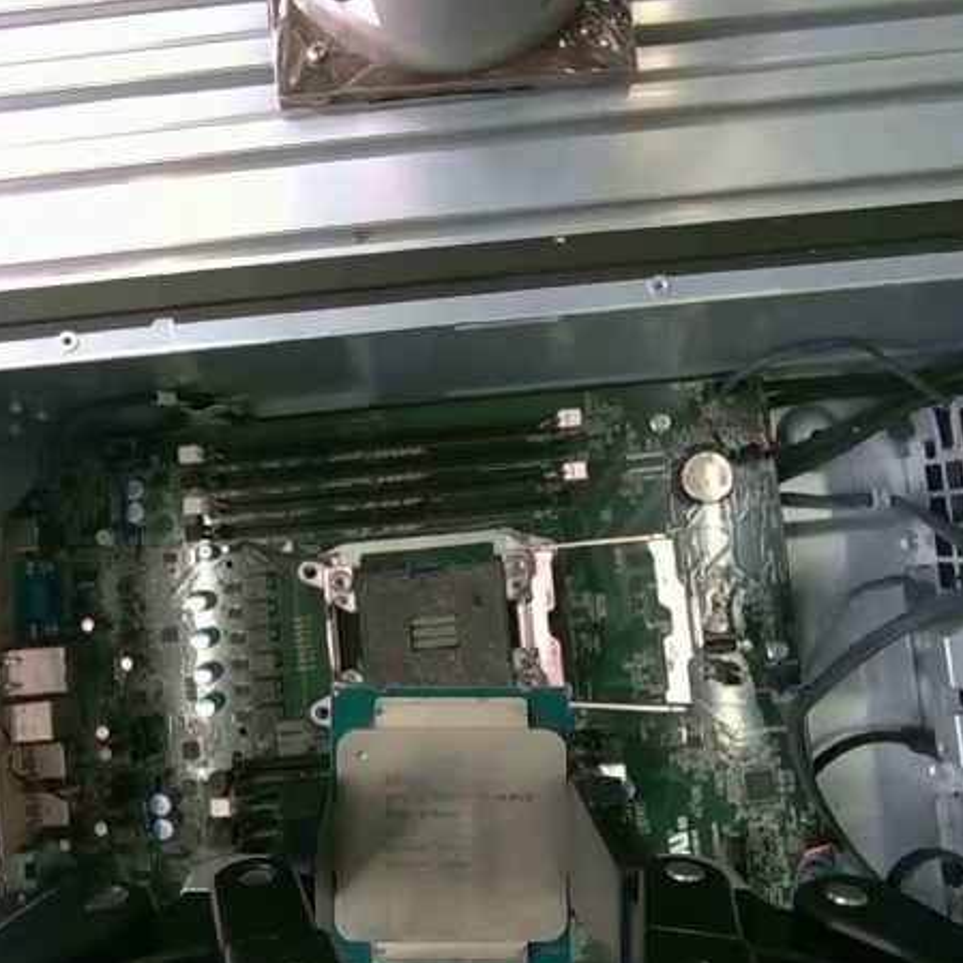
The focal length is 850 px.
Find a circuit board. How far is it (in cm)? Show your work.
Pixel: (181, 563)
Opposite edges: (67, 688), (788, 638)
Size in the image = sqrt((788 - 67)^2 + (688 - 638)^2) = 723 px
Physical size ≈ 28.2 cm
Depth = focal length * physical size / size in the image = 850 * 28.2 / 723 = 33.2 cm
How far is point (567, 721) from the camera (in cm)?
16.7
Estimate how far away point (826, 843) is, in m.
0.324
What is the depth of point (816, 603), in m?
0.348
